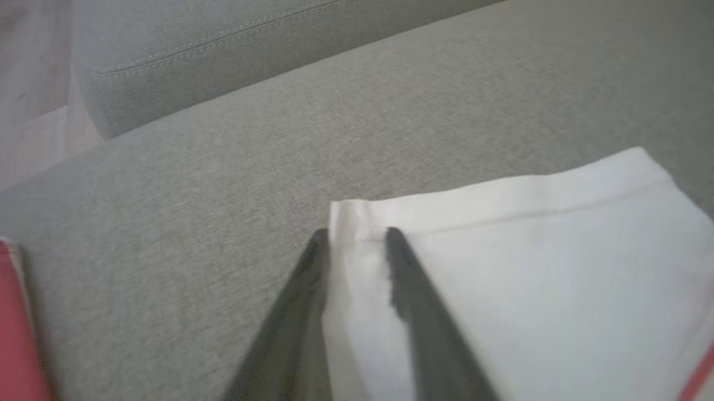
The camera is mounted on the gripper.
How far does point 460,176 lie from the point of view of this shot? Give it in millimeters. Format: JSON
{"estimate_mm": 115}
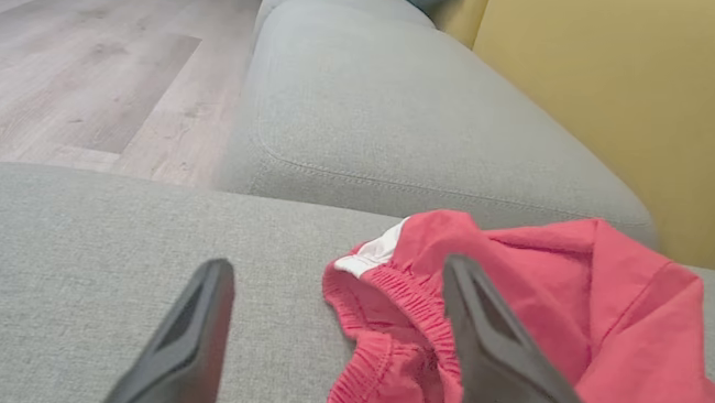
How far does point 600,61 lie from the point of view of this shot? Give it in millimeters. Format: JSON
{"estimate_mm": 982}
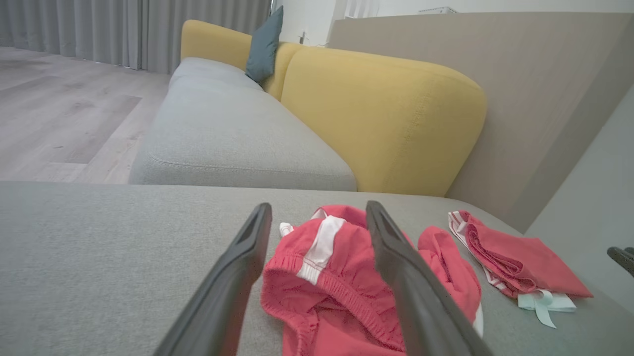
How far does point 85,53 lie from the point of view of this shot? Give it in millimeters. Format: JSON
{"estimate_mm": 2563}
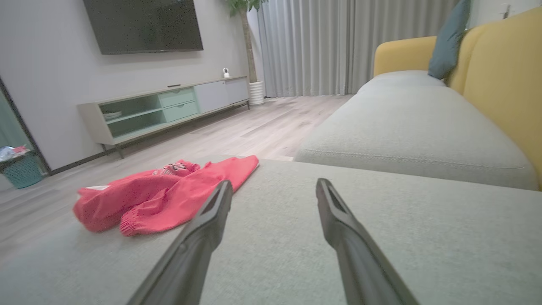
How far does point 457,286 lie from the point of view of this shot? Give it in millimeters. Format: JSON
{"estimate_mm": 163}
